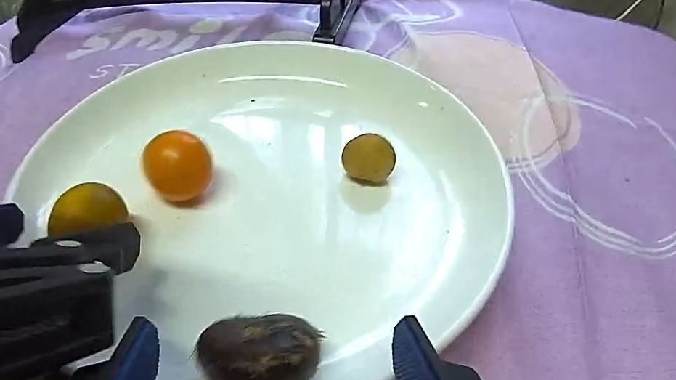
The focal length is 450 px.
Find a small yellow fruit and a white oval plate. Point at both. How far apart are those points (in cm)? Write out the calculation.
Small yellow fruit: pixel (369, 156), depth ≈ 22.4 cm
White oval plate: pixel (280, 235), depth ≈ 21.7 cm
Offset in the image plane ≈ 6.0 cm
Depth offset = 22.4 − 21.7 = 0.7 cm
Straight-line distance = √(offset in the image plane² + depth offset²) = √(6.0² + 0.7²) = 6.0 cm
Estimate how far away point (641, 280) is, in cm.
17.1
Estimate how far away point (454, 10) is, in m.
0.379
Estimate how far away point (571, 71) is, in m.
0.296
